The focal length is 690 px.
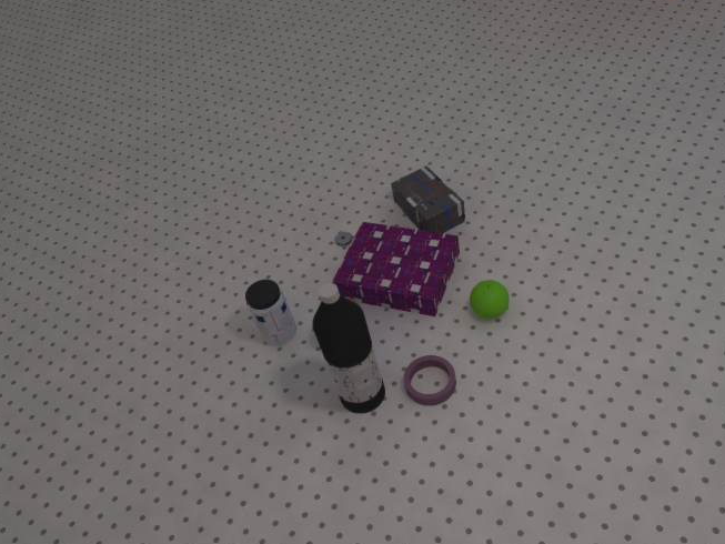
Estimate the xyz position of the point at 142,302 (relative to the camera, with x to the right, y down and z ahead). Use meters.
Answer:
(-0.499, 0.070, 1.581)

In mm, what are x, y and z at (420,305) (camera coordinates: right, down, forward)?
(117, 69, 1396)

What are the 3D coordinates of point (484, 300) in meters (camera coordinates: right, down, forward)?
(0.237, 0.055, 1.332)

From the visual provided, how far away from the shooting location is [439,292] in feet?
4.598

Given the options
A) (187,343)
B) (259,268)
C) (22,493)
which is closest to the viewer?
(22,493)

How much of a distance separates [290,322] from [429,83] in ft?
2.962

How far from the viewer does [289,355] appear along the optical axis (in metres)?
1.408

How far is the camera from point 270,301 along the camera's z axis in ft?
4.369

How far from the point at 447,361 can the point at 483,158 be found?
0.620 meters

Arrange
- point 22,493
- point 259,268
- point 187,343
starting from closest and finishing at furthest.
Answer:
point 22,493
point 187,343
point 259,268

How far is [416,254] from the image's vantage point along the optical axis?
57.27 inches

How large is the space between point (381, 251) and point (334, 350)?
0.393 m

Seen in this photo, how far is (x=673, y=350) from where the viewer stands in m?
1.259

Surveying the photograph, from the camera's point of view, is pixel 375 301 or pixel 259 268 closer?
pixel 375 301

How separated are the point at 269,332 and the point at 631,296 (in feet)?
2.378

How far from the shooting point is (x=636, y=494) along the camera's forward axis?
109.7 centimetres

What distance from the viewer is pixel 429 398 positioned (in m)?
1.257

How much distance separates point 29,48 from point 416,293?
1915 mm

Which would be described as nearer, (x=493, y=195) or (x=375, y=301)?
(x=375, y=301)

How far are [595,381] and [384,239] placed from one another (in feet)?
1.743

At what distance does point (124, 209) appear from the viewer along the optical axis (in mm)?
1817

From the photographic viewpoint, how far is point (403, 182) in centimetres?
159.9
